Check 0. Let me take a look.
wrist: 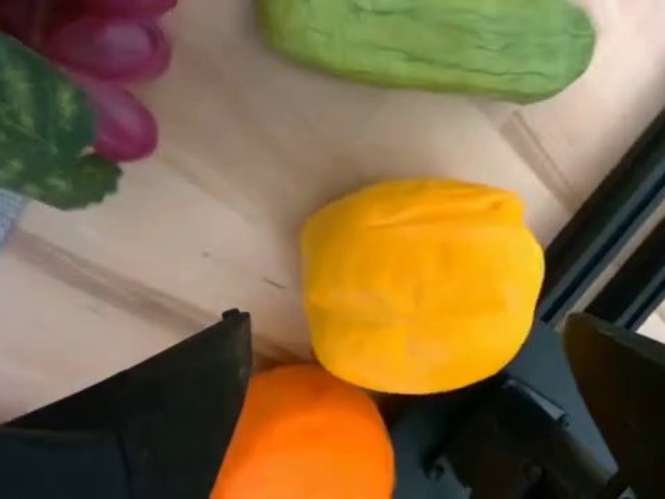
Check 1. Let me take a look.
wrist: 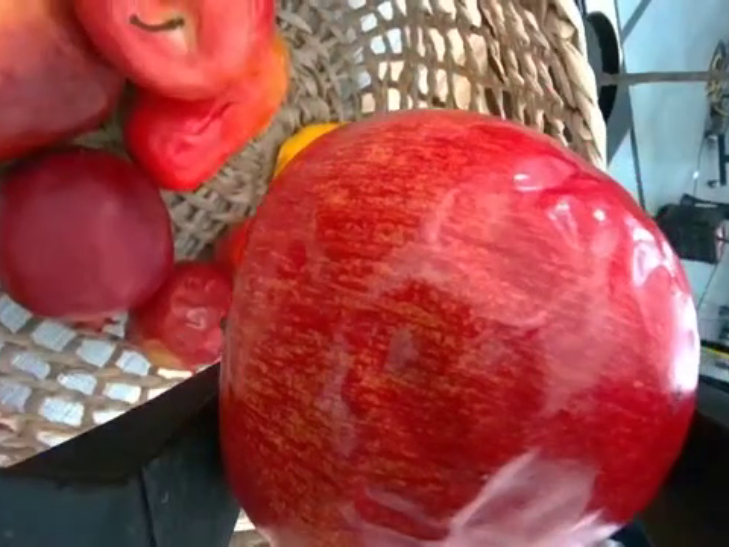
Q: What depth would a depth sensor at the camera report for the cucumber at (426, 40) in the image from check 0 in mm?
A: About 132 millimeters
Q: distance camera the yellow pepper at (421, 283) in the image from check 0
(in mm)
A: About 139 millimeters
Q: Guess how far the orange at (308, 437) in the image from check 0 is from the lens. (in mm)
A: About 160 millimeters
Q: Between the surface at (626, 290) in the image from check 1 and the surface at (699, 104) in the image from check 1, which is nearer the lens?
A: The surface at (626, 290) in the image from check 1
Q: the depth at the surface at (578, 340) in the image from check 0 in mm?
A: About 98 millimeters
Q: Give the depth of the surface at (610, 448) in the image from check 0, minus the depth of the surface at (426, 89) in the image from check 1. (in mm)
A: -251 millimeters
